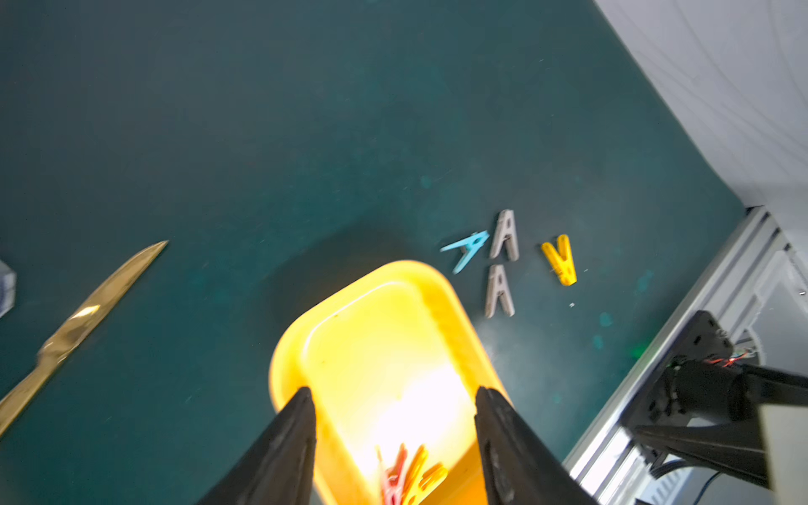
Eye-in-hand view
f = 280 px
Prompt: What is the current distance between the fingertips and the light blue clothespin near column 478, row 241? A rough figure will do.
Response: About 254 mm.

Prompt: Lateral offset, tool tip to the gold knife near column 83, row 315? A rough figure will do.
Response: My estimate is 273 mm left.

Prompt: If we only count the gripper's forward direction, how far is the gold knife near column 83, row 315 from the fingertips? A rough figure will do.
Response: That'd be 129 mm.

